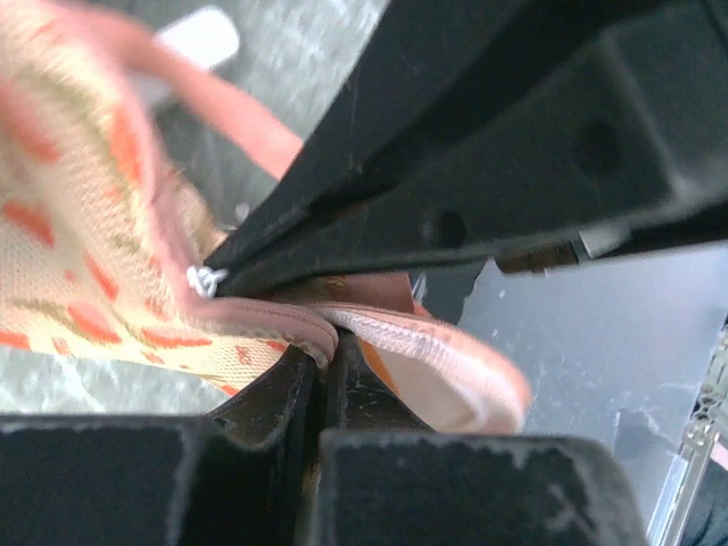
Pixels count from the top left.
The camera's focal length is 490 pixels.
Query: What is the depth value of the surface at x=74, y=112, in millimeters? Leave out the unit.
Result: 134
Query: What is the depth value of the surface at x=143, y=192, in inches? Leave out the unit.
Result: 5.3
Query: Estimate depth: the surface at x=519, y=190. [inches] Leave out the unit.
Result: 2.8
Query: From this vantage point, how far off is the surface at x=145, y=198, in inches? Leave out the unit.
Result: 5.3
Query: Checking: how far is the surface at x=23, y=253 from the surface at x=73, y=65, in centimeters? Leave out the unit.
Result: 9.0
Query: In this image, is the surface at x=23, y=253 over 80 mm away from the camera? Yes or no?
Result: yes
